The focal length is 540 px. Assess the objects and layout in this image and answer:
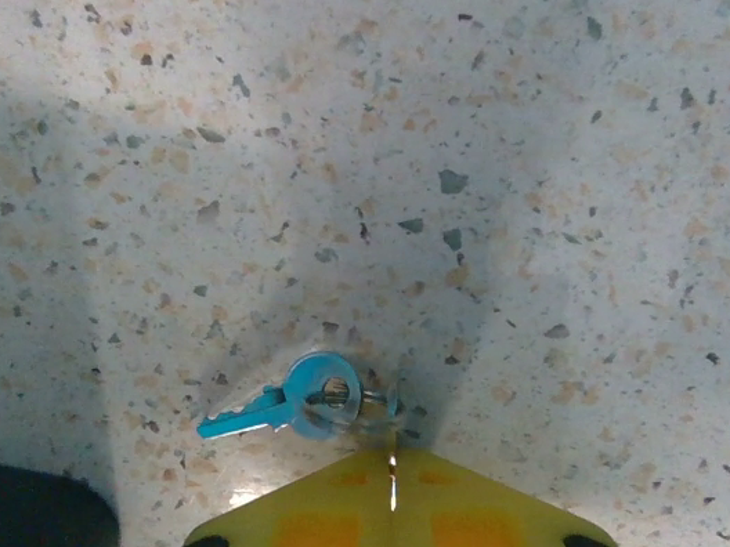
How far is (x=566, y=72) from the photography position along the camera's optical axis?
78 millimetres

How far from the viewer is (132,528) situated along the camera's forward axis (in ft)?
0.330

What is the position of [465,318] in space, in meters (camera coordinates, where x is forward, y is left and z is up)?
(0.087, -0.016, -0.007)

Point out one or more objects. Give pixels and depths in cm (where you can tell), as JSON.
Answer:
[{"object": "metal ring", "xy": [372, 408]}, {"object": "small blue key", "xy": [273, 408], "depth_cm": 9.2}]

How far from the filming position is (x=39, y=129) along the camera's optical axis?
0.281 ft

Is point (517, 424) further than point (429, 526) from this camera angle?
Yes

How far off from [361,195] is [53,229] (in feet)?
0.166

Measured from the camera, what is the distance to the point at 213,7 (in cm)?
8.0

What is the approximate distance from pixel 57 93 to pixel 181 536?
7.9 centimetres

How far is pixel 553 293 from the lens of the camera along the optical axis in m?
0.085

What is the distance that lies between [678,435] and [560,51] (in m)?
0.065

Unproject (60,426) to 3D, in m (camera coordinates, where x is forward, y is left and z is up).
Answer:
(0.097, 0.054, -0.027)

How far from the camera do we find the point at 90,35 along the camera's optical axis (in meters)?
0.082

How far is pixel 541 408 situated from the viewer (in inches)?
3.52

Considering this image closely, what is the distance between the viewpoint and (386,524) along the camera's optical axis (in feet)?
0.217

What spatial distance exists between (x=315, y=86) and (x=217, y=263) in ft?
0.104
